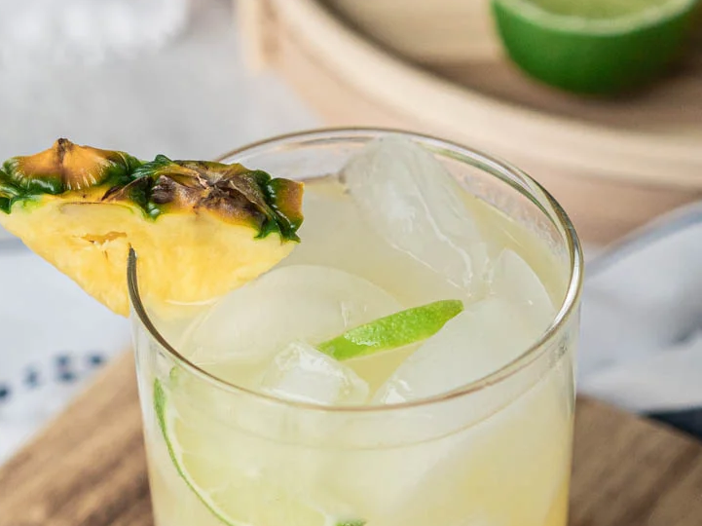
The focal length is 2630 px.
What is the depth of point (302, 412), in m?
0.462
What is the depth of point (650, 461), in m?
0.584
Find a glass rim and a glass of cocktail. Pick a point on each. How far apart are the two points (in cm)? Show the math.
Glass rim: at (452, 392), depth ≈ 46.1 cm
Glass of cocktail: at (371, 468), depth ≈ 46.9 cm
Gap in the image plane ≈ 1.9 cm
Depth gap = 46.9 - 46.1 = 0.8 cm
Distance = √(gap in the image plane² + depth gap²) = √(1.9² + 0.8²) = 2.1 cm
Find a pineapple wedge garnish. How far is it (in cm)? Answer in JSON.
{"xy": [145, 218], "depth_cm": 46.5}
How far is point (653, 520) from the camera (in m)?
0.569
